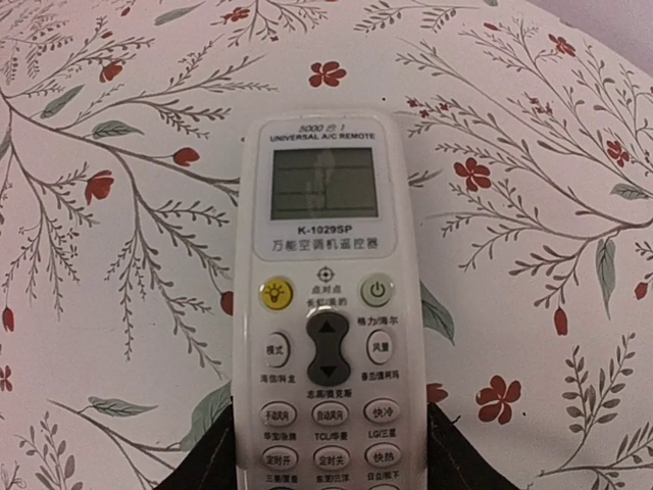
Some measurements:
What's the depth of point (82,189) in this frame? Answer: 12.4 cm
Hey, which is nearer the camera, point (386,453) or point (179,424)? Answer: point (386,453)
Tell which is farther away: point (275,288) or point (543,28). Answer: point (543,28)
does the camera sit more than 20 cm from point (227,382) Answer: no
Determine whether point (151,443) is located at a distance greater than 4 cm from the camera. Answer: yes
